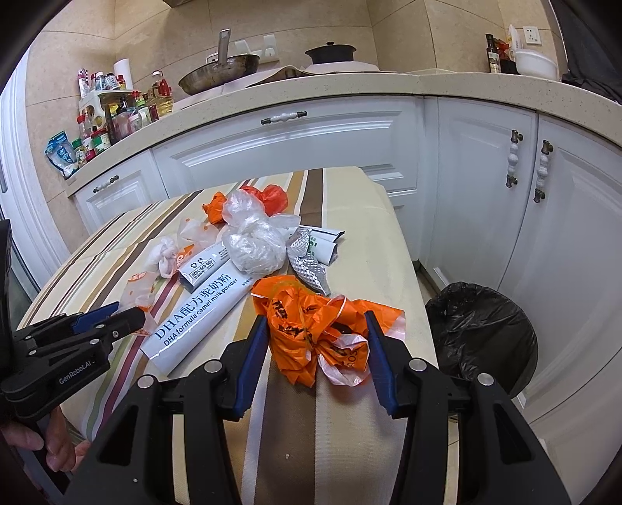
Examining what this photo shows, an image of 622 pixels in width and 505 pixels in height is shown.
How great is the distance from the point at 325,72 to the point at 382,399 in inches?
28.15

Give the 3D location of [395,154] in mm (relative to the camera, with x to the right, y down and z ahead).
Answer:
(244, -323, 641)

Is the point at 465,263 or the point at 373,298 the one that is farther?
the point at 465,263

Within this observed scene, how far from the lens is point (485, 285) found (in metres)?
0.510

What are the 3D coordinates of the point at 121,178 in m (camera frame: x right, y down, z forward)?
(-0.589, -0.254, 0.518)

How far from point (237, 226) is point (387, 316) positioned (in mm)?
152

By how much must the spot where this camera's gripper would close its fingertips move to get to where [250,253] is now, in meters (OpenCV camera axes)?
(-0.053, -0.043, 0.063)

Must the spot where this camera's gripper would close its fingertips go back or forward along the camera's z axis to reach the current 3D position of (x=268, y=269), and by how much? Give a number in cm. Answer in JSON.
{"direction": "forward", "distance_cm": 6.6}

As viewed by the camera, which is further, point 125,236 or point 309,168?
point 309,168

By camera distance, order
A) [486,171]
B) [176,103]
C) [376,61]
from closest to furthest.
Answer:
[486,171] < [176,103] < [376,61]

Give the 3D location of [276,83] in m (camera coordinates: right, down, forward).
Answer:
(-0.091, -0.437, 0.463)

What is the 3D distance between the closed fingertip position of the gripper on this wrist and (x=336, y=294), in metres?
0.057

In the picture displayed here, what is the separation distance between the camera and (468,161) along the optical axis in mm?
465

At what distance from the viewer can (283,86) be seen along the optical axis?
47.1cm

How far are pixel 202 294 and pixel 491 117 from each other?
0.590 meters

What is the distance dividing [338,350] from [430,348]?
0.237 feet

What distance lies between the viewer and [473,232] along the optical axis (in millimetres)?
527

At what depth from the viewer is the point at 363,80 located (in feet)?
1.575

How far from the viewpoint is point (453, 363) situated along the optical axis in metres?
0.396

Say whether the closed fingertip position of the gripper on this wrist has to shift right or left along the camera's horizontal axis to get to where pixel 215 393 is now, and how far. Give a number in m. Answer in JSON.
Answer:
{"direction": "left", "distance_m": 0.033}

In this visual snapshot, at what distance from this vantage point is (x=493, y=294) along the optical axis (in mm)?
413

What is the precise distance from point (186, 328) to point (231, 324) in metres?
0.037

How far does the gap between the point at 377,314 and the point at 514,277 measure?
1.656 feet

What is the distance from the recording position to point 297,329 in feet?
0.345

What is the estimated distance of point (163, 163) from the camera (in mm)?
544

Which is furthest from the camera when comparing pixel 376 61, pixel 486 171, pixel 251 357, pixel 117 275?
pixel 376 61

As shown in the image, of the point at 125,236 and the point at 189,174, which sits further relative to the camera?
the point at 189,174
